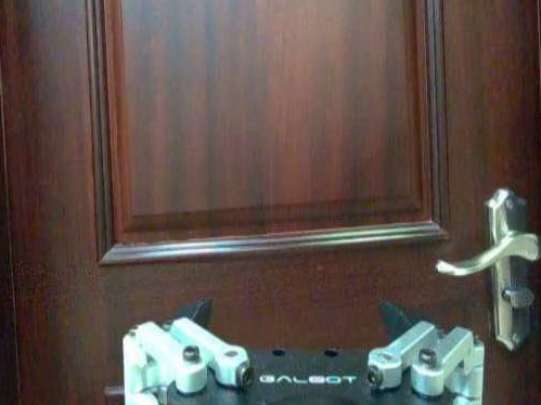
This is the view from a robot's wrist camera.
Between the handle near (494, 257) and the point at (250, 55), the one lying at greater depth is the point at (250, 55).
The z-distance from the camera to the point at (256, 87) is 44.2 cm.
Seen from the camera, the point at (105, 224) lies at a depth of 45.7 cm.
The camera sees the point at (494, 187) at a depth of 42.2 cm.
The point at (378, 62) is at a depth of 43.0 cm.
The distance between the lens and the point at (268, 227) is 44.5 cm.
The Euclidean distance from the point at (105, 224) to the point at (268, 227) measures 20.8 cm.
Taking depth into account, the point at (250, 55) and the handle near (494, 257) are 33.1 cm apart.
